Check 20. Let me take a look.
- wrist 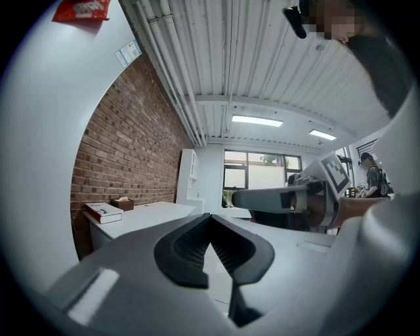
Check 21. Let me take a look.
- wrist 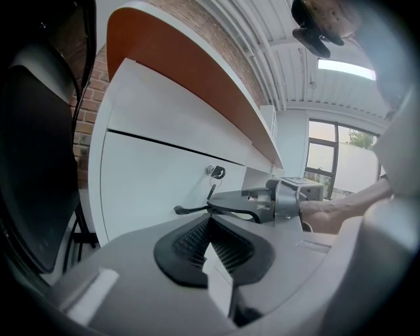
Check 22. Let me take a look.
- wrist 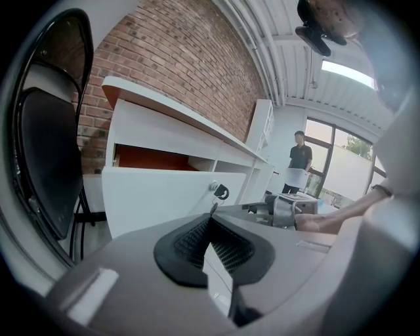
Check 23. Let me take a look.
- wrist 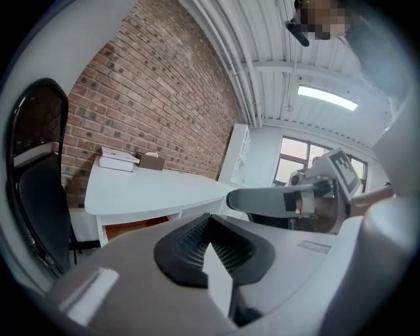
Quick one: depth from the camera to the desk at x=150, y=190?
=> About 34 cm.
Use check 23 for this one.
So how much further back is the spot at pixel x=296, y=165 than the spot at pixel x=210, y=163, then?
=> About 83 cm.
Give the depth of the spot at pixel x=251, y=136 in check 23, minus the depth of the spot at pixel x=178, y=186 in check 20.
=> 77 cm.
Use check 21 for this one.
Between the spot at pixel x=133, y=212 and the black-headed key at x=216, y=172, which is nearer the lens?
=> The spot at pixel x=133, y=212.
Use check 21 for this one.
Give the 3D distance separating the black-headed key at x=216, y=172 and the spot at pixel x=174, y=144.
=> About 8 cm.
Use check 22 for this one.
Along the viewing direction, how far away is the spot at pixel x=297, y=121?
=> About 207 cm.
